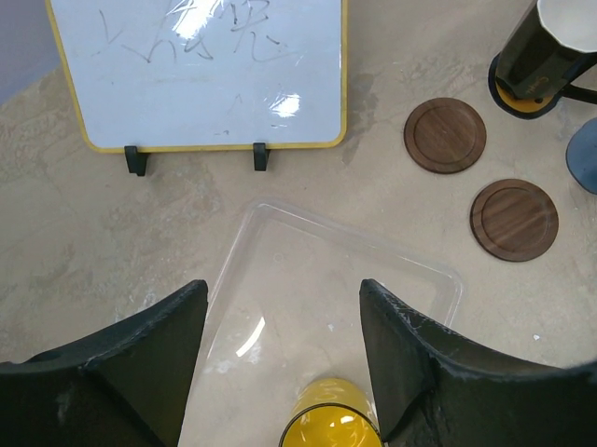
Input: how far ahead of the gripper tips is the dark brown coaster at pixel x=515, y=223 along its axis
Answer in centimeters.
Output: 17.9cm.
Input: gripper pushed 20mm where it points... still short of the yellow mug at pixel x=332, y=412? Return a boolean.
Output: False
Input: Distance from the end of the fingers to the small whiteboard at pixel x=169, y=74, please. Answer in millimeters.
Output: 323mm.
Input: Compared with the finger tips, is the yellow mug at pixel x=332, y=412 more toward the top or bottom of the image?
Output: Bottom.
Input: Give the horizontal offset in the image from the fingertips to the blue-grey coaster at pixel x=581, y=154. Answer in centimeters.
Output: 31.4cm to the right.
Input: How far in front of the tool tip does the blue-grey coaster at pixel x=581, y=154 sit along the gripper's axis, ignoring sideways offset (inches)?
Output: 9.4in.
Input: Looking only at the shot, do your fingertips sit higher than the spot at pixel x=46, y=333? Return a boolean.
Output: True.
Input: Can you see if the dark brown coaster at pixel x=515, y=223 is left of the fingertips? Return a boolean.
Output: False
